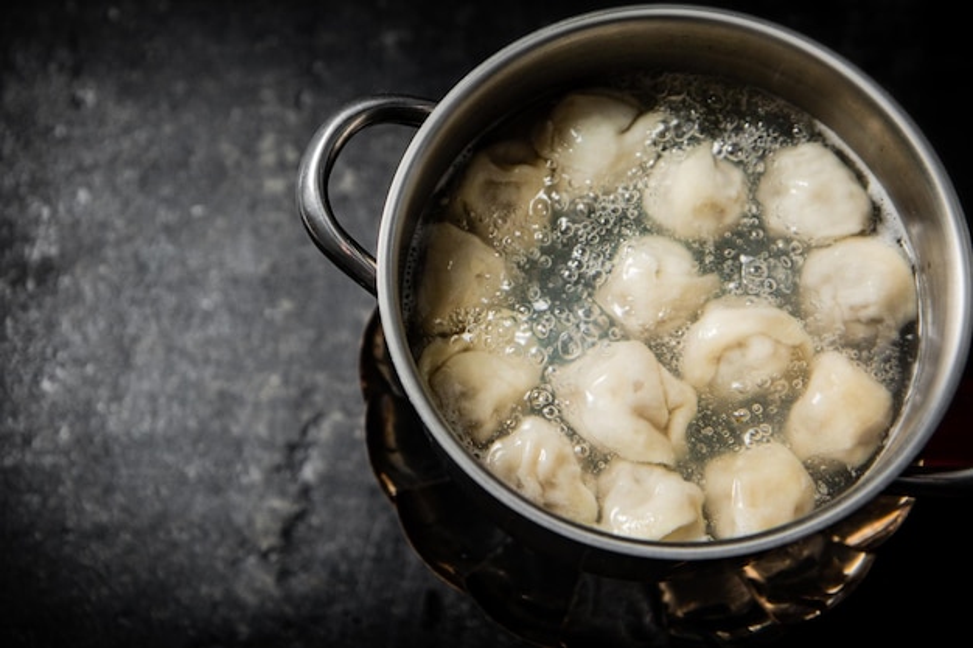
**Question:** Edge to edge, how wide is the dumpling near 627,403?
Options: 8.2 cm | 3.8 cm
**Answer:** 3.8 cm

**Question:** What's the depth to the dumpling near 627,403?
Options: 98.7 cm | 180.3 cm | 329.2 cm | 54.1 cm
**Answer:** 54.1 cm

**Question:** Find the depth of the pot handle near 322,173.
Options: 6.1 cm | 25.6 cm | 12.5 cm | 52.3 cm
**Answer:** 52.3 cm

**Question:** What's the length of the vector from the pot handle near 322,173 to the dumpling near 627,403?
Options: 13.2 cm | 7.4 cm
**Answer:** 13.2 cm

